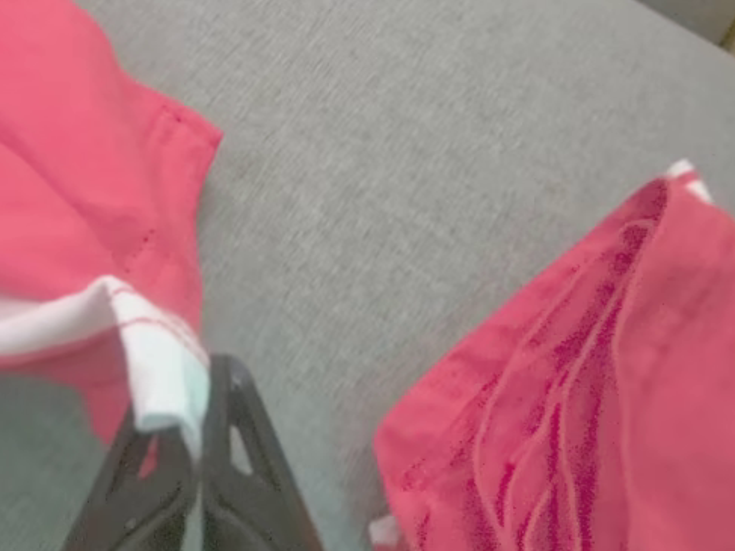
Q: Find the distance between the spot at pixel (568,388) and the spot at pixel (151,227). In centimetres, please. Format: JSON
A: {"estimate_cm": 10.0}
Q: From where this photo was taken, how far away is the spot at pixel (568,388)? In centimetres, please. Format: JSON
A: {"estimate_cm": 18.1}
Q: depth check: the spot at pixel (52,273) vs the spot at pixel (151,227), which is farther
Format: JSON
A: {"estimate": "spot at pixel (151,227)"}
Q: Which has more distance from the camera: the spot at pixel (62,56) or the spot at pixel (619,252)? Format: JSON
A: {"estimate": "spot at pixel (619,252)"}
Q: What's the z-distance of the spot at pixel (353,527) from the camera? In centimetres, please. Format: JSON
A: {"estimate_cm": 17.6}
